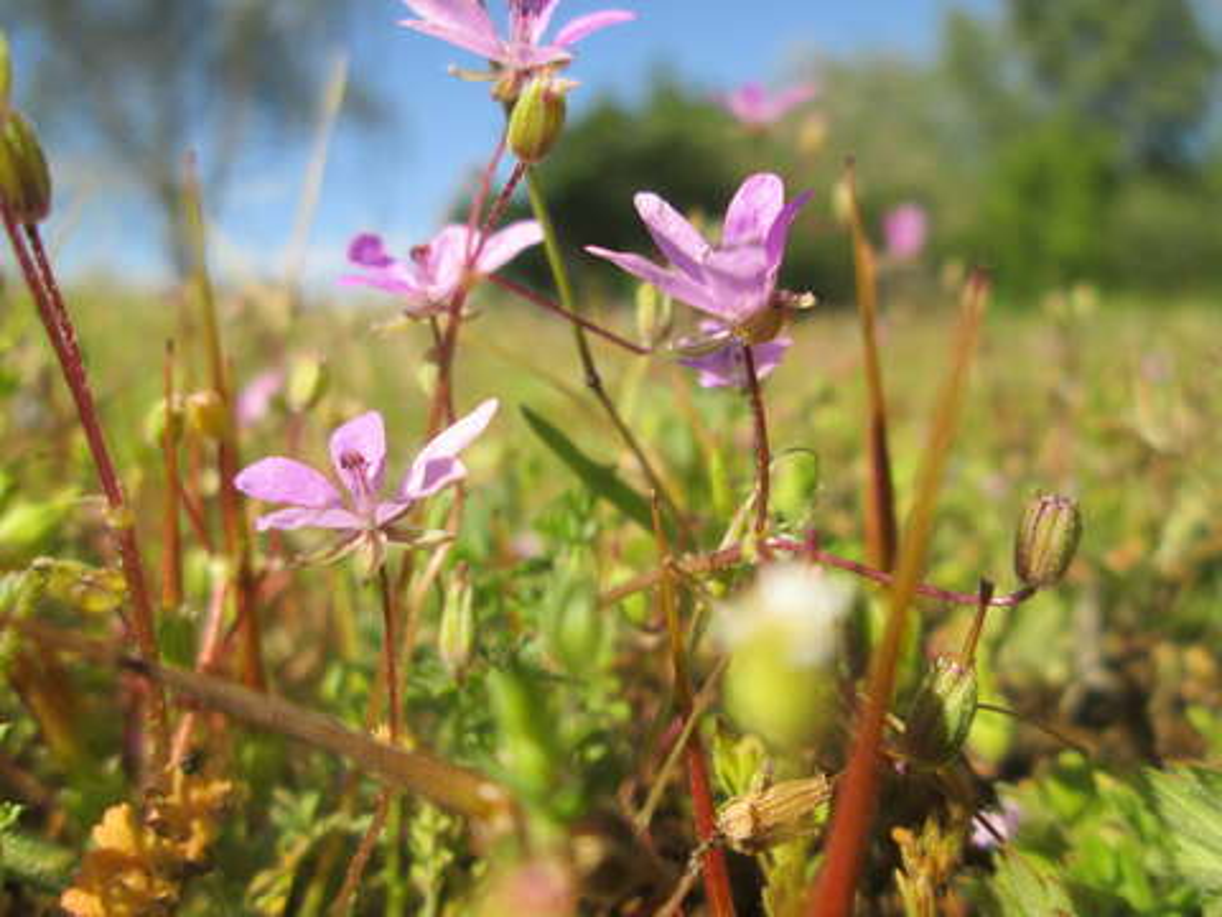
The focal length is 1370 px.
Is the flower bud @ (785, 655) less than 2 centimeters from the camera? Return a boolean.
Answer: false
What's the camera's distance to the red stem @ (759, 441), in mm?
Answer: approximately 71 millimeters
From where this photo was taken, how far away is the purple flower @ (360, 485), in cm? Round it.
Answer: approximately 7 centimeters
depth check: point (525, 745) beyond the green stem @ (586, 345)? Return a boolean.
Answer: false
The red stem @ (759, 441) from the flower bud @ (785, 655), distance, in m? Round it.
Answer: approximately 0.02 meters
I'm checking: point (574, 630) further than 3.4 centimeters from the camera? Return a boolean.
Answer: true
